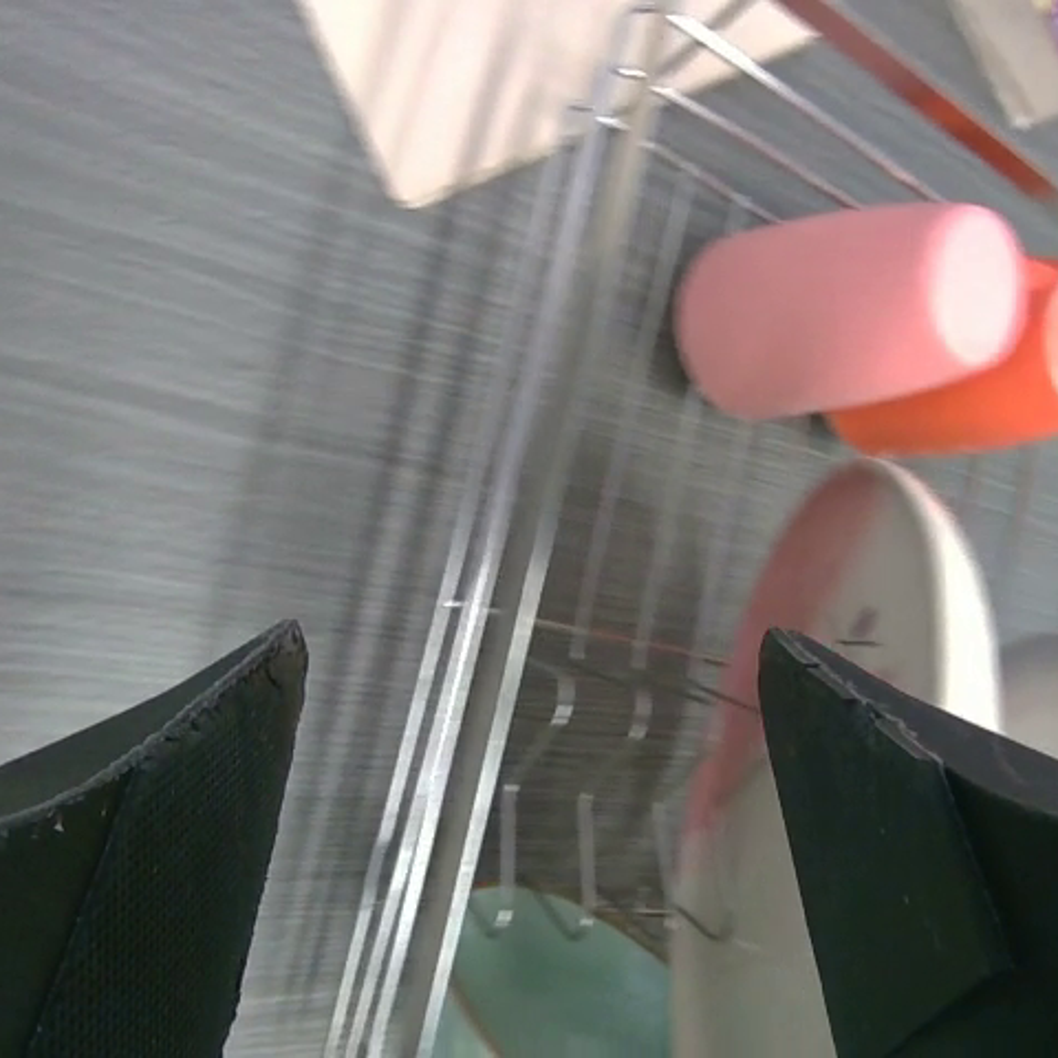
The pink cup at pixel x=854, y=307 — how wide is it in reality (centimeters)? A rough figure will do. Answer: 7 cm.
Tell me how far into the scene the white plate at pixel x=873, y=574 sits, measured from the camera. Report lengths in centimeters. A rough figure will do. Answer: 24 cm.
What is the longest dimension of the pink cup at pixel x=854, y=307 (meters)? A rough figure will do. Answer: 0.12 m.
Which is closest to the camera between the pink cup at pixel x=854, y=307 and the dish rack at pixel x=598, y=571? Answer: The pink cup.
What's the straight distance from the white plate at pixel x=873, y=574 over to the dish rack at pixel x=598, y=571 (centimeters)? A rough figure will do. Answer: 15 cm.
